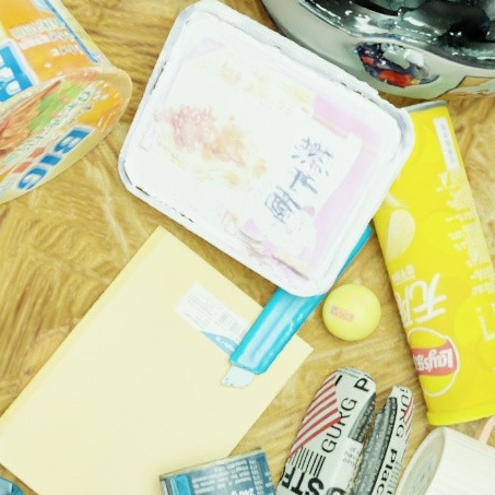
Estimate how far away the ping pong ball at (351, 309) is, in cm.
70.9
